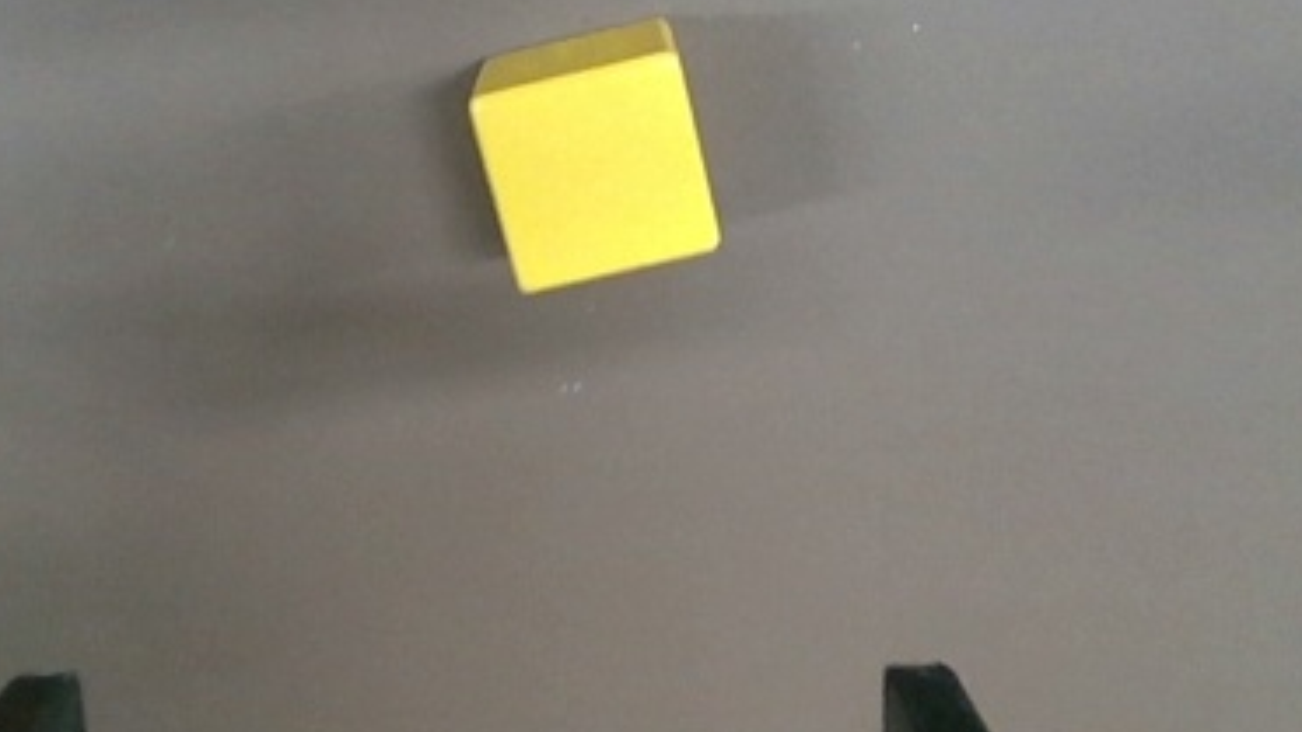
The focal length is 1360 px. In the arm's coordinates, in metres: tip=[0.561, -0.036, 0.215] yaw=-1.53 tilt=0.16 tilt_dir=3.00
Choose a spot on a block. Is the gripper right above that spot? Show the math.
Block: pixel (589, 155)
Where the gripper would land: (545, 244)
Offset right in the image ≈ 0.011 m
Offset up in the image ≈ 0.023 m
Image right, in the arm's axes = (cos(yaw), sin(yaw)) = (cos(-1.53), sin(-1.53)) = (0.041, -0.999)
Image up, in the arm's axes = (-sin(yaw), cos(yaw)) = (0.999, 0.041)
Move = offset right · image right + offset up · image up = 0.011 · (0.041, -0.999) + 0.023 · (0.999, 0.041) = (0.023, -0.010) m
Goal = tip + move = (0.561, -0.036) + (0.023, -0.010) = (0.584, -0.046) m
Length of the move = √(0.023² + (-0.010)²) = 0.025 m
Lined up (within 0.02 m)? 0.025 ≥ 0.02, so no
